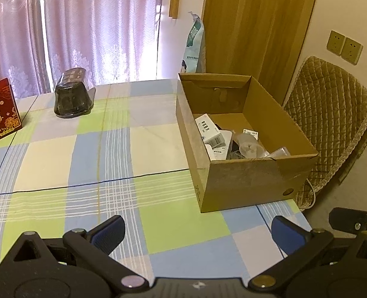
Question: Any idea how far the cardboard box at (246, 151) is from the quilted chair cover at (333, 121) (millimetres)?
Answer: Straight line: 506 mm.

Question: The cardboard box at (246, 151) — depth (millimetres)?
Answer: Depth: 440 mm.

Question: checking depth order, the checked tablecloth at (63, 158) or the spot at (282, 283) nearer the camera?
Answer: The spot at (282, 283) is nearer.

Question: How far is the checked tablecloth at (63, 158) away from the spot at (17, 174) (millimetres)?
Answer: About 127 mm.

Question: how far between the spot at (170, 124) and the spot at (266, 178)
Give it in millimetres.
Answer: Straight line: 318 mm.

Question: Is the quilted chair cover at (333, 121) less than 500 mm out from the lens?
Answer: no

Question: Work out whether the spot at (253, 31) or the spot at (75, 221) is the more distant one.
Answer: The spot at (253, 31).

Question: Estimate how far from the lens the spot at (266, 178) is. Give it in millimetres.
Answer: About 360 mm from the camera.

